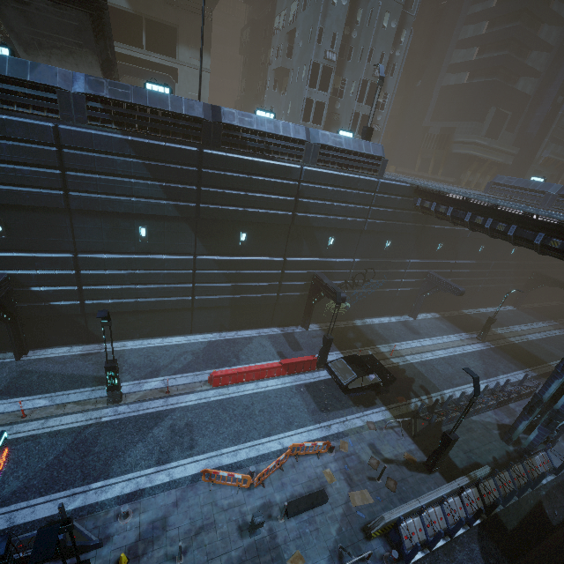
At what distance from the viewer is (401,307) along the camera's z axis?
2748 centimetres

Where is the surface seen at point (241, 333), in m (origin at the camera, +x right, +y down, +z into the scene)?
(-3.02, 3.80, 20.81)

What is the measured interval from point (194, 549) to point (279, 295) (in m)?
14.1

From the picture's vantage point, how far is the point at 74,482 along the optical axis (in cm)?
1078

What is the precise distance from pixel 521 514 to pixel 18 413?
931 inches

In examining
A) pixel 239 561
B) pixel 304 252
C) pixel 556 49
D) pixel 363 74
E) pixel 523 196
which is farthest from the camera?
pixel 556 49

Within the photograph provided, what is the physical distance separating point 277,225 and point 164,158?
7439mm

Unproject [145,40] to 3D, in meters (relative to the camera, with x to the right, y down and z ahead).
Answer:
(-12.64, -22.45, 26.17)

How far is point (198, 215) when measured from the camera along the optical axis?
16.1 meters

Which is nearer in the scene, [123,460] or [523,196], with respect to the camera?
[123,460]

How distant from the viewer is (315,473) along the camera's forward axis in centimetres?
1268

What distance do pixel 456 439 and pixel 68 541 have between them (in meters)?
15.0

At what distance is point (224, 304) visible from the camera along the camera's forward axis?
1939cm

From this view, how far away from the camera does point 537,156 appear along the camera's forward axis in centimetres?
4222

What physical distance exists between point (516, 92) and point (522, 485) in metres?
49.0

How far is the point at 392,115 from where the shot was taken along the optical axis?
48906 millimetres

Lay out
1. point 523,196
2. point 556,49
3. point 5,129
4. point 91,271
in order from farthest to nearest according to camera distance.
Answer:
point 556,49 > point 523,196 > point 91,271 > point 5,129

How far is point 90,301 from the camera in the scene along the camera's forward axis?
52.5 feet

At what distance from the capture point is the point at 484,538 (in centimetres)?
1207

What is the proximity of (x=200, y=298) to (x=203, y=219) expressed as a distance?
5175mm

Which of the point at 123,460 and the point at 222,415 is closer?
the point at 123,460

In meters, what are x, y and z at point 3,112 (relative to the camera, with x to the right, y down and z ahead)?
(-11.43, -6.97, 11.59)

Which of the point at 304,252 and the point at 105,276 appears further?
the point at 304,252
